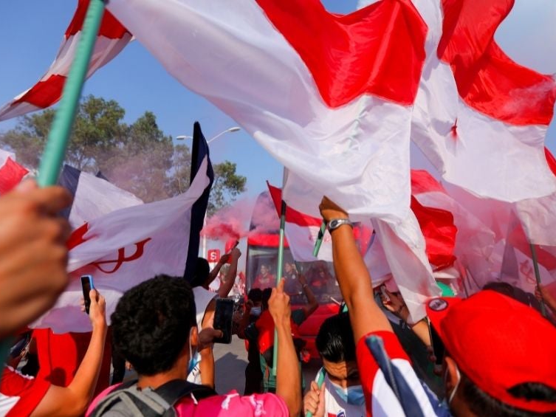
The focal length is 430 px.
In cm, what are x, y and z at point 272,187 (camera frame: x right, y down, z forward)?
(-6, -19, 409)

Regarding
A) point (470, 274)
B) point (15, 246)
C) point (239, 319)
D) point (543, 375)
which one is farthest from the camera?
point (239, 319)

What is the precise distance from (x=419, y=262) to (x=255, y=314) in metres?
3.35

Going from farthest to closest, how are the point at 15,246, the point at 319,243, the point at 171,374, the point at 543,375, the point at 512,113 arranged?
the point at 512,113, the point at 319,243, the point at 171,374, the point at 543,375, the point at 15,246

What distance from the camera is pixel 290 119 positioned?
2.29 metres

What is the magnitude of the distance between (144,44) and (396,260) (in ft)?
5.40

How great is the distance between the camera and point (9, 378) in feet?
5.57

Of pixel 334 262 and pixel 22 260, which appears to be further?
pixel 334 262

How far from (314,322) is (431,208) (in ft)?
19.6

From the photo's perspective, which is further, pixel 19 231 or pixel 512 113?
pixel 512 113

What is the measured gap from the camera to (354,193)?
6.67 feet

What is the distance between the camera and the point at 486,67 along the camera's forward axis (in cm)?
333

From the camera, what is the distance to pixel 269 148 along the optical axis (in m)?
2.08

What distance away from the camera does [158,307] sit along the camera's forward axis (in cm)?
169

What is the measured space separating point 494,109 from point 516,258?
182 cm

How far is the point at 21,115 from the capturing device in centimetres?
287

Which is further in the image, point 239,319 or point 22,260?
point 239,319

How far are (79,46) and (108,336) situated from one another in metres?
3.23

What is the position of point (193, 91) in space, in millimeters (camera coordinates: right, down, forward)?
(-411, -568, 2099)

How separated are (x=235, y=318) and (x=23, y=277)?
17.8 ft

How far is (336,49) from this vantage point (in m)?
2.58

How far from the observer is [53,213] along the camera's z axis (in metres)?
0.62

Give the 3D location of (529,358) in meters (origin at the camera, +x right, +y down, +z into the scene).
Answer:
(0.62, 0.37, 1.08)
